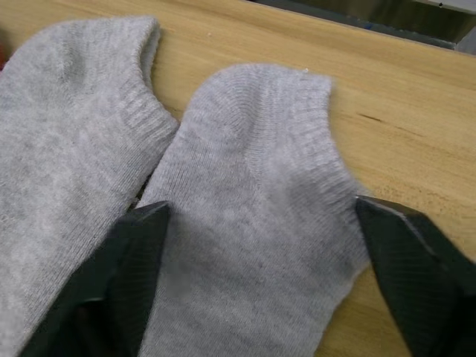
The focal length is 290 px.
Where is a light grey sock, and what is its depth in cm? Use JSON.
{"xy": [265, 253], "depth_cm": 9.9}
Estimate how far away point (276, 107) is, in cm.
12.0
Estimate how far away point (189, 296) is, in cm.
9.8
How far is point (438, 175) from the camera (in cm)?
12.1
